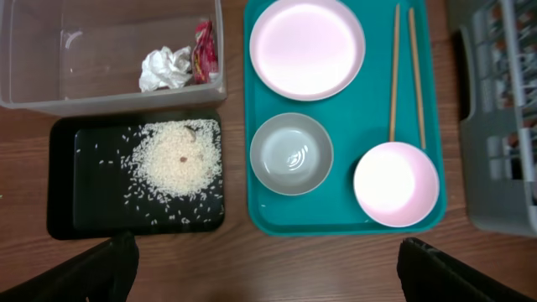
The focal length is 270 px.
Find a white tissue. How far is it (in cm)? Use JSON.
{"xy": [164, 67], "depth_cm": 41.9}
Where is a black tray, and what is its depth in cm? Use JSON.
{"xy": [63, 169], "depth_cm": 42.7}
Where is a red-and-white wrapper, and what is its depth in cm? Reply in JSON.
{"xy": [203, 50], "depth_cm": 43.7}
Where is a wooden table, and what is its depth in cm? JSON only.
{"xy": [17, 179], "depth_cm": 44.8}
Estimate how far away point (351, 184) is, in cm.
43.0
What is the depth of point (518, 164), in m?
0.340
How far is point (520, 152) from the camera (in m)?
0.336
